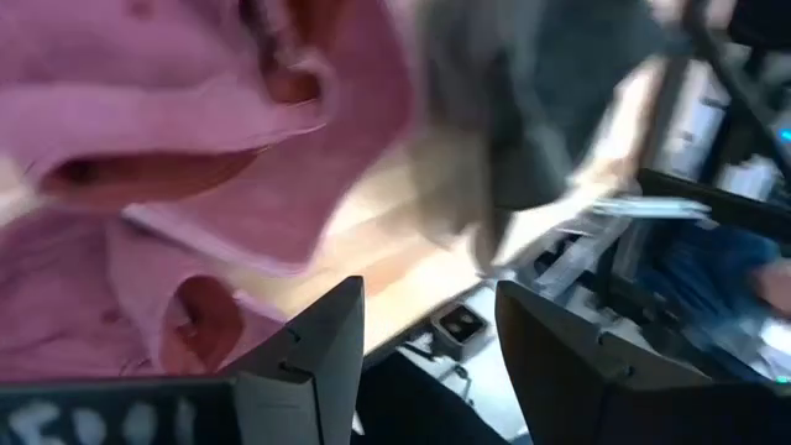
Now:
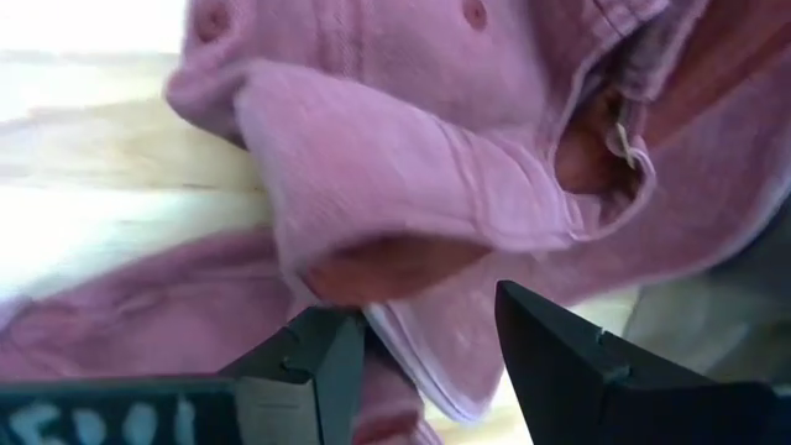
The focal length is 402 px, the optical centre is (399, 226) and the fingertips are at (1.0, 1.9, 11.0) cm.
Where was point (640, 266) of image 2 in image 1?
[378, 138]
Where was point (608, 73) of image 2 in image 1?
[249, 23]
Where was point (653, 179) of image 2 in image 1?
[334, 78]
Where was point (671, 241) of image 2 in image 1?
[383, 113]
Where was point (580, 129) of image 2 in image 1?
[269, 60]
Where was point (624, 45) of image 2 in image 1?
[243, 3]
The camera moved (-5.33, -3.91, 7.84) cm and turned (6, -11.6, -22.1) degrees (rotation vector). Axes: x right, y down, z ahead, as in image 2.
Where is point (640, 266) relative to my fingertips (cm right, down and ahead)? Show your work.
In image 1: (378, 138)
Lens distortion: small
Without the rotation = (378, 138) rotated by (-6, 11.6, 22.1) degrees = (484, 193)
Disparity in x = 484 - 640 = -156 px
Pixels from centre = 484 - 399 = 85 px
Depth = (focal length × move right - pixels from centre × move ahead) / disparity = (402 × (-5.33) - 85 × 7.84) / (-156) = (-2142.66 - 666.4) / (-156) = -2809.06 / (-156) = 18.0 cm
Right of the camera ≈ 11.0 cm
Down from the camera ≈ 1.8 cm
From the fingertips = (right, down, depth) - fingertips = (11.0, 1.8, 18.0) - (1.0, 1.9, 11.0) = (10.0, -0.1, 7.0) cm
Between the fingers? no
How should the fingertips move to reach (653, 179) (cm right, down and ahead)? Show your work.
In image 1: (334, 78)
Lens distortion: small
Without the rotation = (334, 78) rotated by (-6, 11.6, 22.1) degrees = (465, 125)
Disparity in x = 465 - 653 = -188 px
Pixels from centre = 465 - 399 = 66 px
Depth = (focal length × move right - pixels from centre × move ahead) / disparity = (402 × (-5.33) - 66 × 7.84) / (-188) = (-2142.66 - 517.44) / (-188) = -2660.1 / (-188) = 14.1 cm
Right of the camera = (x - centre x) × depth / focal length = (653 - 399) × 14.1 / 402 = 8.9 cm
Down from the camera = (y - centre y) × depth / focal length = (179 - 226) × 14.1 / 402 = -1.6 cm
From the fingertips = (right, down, depth) - fingertips = (8.9, -1.6, 14.1) - (1.0, 1.9, 11.0) = (7.9, -3.5, 3.1) cm
Between the fingers? no
